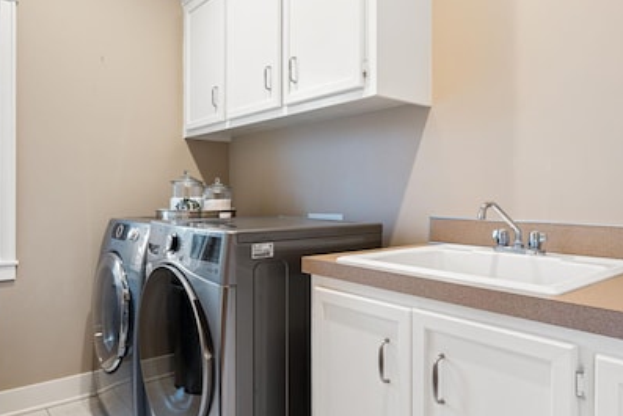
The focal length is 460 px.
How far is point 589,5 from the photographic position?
1391 mm

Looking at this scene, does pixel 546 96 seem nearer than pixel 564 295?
No

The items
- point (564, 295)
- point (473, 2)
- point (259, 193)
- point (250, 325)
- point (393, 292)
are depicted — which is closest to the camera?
point (564, 295)

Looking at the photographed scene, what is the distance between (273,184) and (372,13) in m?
1.26

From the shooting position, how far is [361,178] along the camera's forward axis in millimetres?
2110

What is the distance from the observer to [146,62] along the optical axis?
269cm

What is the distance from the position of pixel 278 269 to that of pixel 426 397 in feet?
2.01

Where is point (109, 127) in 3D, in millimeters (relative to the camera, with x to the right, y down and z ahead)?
(-1143, -453, 2573)

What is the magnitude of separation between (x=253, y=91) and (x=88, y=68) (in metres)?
1.03

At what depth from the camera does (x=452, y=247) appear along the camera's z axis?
5.49ft

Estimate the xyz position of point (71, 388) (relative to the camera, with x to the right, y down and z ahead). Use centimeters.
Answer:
(-130, 97, 248)

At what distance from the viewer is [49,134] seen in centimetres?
239

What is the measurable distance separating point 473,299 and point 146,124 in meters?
2.28

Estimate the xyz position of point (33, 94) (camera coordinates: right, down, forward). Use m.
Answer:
(-1.43, -0.58, 2.34)

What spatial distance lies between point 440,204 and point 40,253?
202 centimetres

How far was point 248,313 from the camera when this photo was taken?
1415 mm

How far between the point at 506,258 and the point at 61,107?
2.28 metres

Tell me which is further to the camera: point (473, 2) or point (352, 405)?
point (473, 2)

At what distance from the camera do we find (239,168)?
2.96m

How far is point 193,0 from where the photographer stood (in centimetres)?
261

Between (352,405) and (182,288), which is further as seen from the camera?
(182,288)

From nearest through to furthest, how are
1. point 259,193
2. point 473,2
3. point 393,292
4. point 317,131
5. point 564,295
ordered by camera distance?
point 564,295, point 393,292, point 473,2, point 317,131, point 259,193

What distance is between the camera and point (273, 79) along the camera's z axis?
6.65 feet
